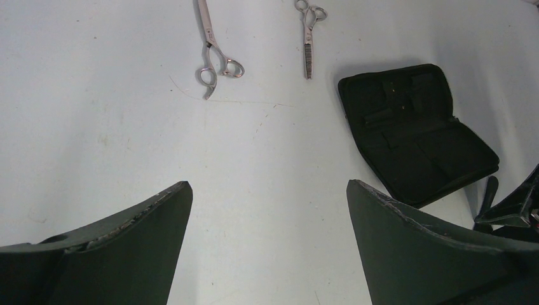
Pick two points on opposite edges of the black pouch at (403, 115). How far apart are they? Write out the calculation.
Physical size ≈ 20.6 cm
Edge pixels: (375, 72), (453, 191)
Apparent size = √((453 - 375)² + (191 - 72)²) = 142 px
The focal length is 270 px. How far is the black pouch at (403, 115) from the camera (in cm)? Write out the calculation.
Depth = focal length × physical size / apparent size = 270 × 20.6 / 142 = 39.2 cm
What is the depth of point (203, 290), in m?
0.283
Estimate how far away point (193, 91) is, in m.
0.339
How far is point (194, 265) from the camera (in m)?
0.287
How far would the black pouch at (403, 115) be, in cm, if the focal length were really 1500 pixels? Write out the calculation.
Depth = focal length × physical size / apparent size = 1500 × 20.6 / 142 = 217.6 cm
